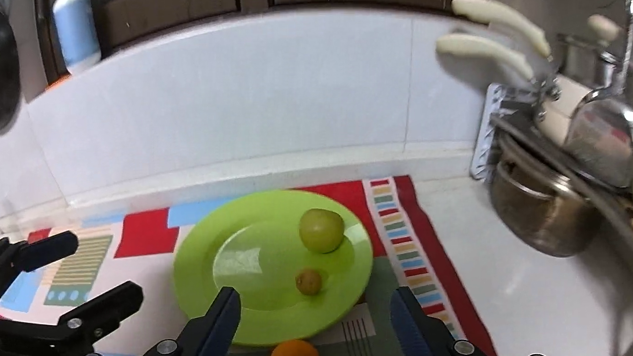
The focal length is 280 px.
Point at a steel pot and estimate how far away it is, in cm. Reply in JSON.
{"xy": [538, 204], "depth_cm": 26.6}
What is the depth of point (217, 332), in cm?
8.6
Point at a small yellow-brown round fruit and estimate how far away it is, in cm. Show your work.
Position in the image: (322, 227)
Edge pixels: (299, 230), (343, 230)
Apparent span = 343 - 299 = 44 px
Real span ≈ 4.8 cm
Depth = focal length × real span / apparent span = 280 × 4.8 / 44 = 30.5 cm
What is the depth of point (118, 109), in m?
0.298
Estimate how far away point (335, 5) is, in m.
0.313
